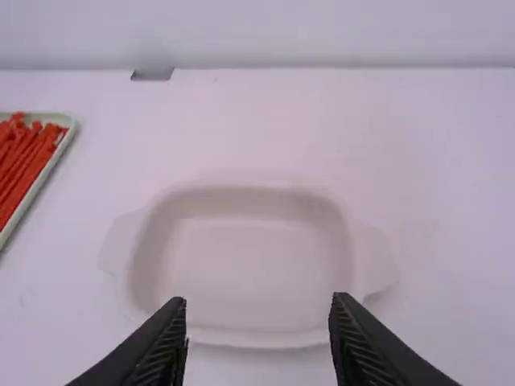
Can you estimate how long the white dish is?
25.4 cm.
The white dish or the tabletop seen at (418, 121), which one's closer?
The white dish.
